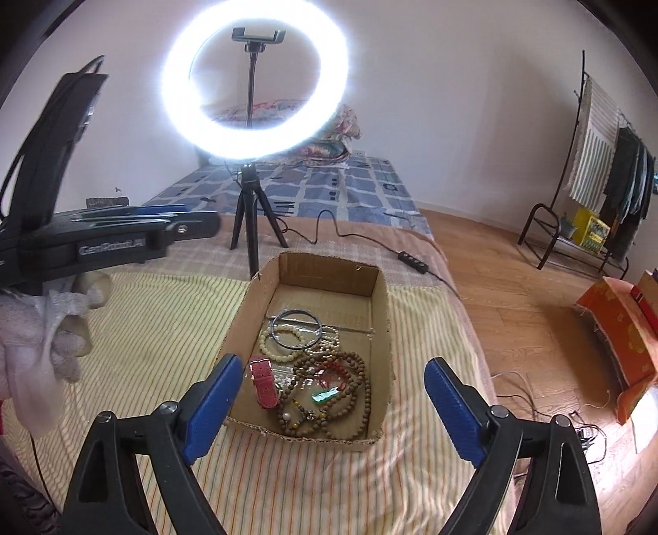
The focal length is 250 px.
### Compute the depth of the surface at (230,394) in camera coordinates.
approx. 98 millimeters

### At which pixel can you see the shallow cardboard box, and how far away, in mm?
(329,264), 388 millimeters

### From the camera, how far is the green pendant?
approx. 270 millimeters

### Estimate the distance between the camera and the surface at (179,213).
approx. 138 millimeters

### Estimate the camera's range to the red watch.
approx. 224 millimeters

